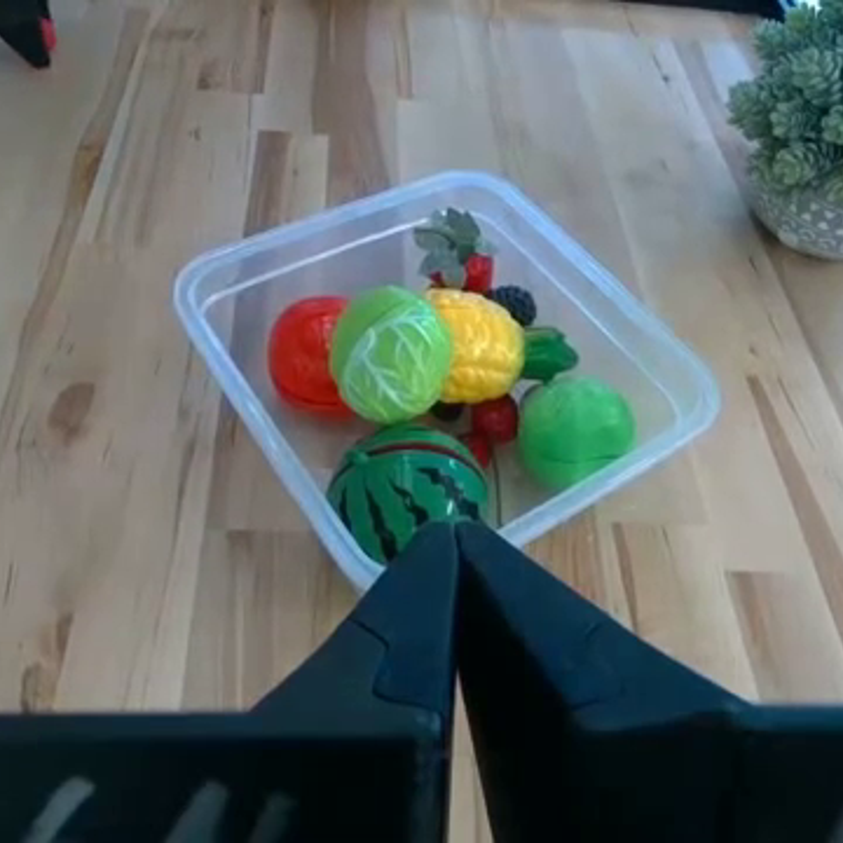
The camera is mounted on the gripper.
distance from the striped melon ball at x=408, y=481 to the green fruit at x=392, y=343 ... 2.0 inches
the green fruit at x=392, y=343 width, estimated ... 1.8 inches
viewer distance to the green fruit at x=392, y=343 ... 11.2 inches
